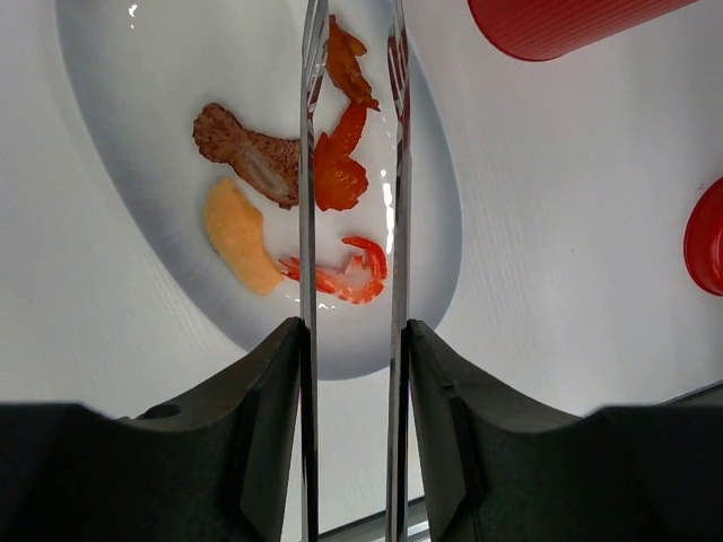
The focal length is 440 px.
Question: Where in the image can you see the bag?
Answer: Can't see any bag

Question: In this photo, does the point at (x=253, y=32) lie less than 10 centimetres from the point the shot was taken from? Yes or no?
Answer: No

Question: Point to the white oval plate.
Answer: (x=147, y=113)

